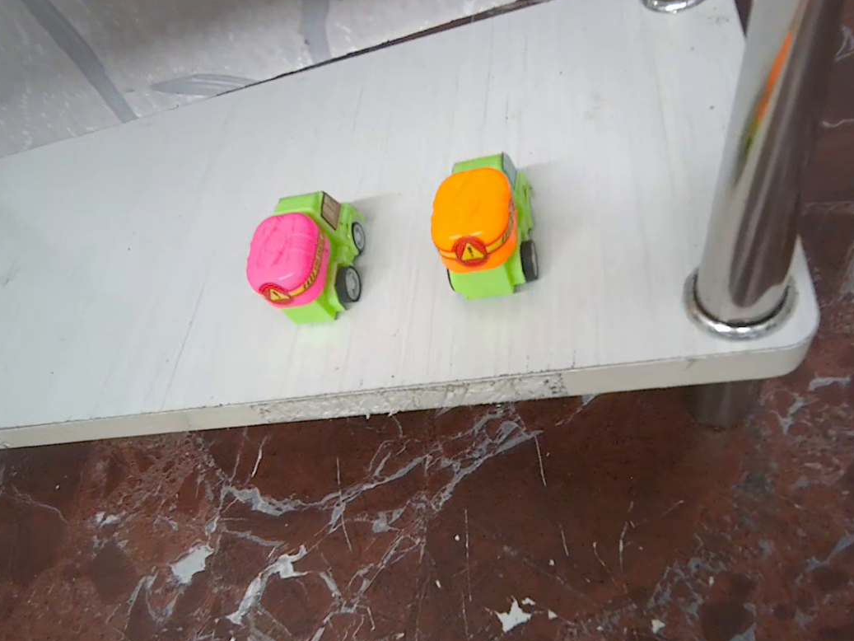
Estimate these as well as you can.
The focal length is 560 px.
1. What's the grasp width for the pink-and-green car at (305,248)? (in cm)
3.7 cm
